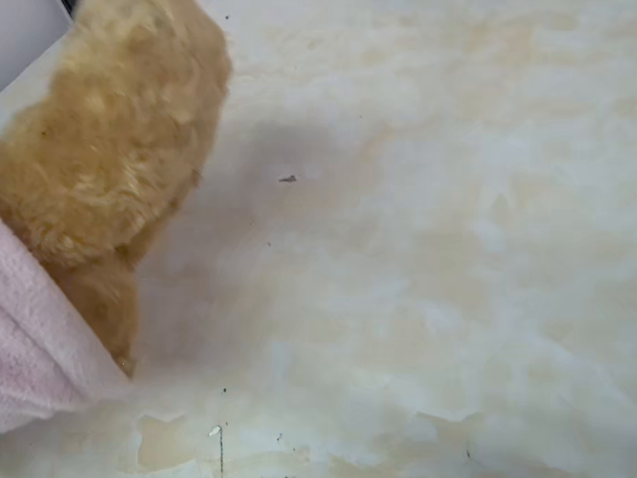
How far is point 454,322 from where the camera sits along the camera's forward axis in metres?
0.257

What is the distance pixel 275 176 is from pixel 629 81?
236mm

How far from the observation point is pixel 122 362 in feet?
0.564

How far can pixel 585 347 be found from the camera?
0.237m

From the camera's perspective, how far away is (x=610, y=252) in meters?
0.265

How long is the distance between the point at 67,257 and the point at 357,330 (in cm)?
16.0

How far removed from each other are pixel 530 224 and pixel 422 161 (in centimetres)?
8.1

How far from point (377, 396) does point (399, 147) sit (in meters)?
0.176

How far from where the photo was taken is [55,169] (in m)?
0.147

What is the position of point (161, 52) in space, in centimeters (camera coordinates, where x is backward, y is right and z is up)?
(-15.7, -5.6, 6.1)

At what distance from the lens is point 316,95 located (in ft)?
1.368

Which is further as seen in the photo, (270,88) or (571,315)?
(270,88)

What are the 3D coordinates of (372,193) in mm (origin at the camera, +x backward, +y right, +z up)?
(-327, 33, 29)

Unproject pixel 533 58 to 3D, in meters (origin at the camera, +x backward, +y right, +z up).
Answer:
(-0.378, 0.153, 0.124)

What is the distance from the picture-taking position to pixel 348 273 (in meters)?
0.289

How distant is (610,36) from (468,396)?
0.926ft

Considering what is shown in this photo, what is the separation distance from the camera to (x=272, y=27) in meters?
0.521

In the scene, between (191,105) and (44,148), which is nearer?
(44,148)

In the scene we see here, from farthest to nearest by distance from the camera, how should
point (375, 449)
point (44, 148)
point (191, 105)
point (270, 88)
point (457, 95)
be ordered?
point (270, 88), point (457, 95), point (375, 449), point (191, 105), point (44, 148)

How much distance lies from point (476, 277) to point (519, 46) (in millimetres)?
209

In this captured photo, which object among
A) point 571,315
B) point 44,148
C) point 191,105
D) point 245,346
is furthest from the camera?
point 245,346

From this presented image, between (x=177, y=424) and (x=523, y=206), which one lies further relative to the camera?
(x=523, y=206)

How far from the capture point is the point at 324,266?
297 millimetres
